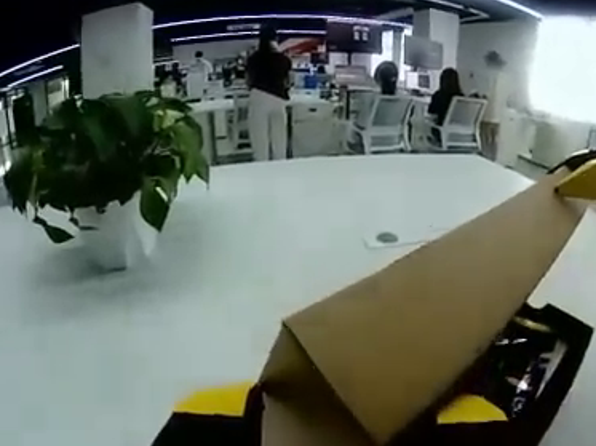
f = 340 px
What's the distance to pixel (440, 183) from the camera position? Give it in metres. Approximately 0.869 metres.
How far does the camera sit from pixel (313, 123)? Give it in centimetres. That's 303.6 centimetres.
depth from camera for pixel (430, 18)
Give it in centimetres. Estimated at 439.5 centimetres.
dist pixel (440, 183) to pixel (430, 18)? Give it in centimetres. ~505.1 centimetres
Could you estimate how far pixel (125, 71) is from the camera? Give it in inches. Close to 171.2 inches.
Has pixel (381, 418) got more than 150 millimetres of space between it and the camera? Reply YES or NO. NO.
